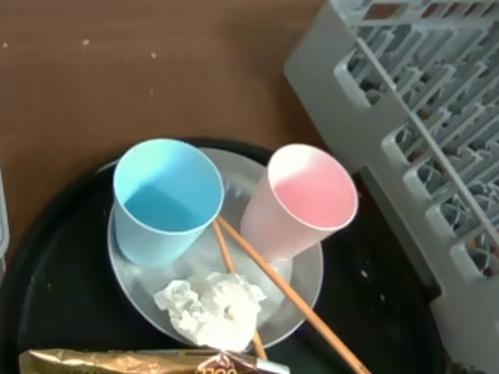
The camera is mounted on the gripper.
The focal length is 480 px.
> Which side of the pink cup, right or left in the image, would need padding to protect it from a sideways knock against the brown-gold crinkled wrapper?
Left
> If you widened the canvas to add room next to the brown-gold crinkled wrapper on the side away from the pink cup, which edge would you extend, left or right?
Left
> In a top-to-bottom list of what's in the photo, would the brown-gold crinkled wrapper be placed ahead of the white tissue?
No
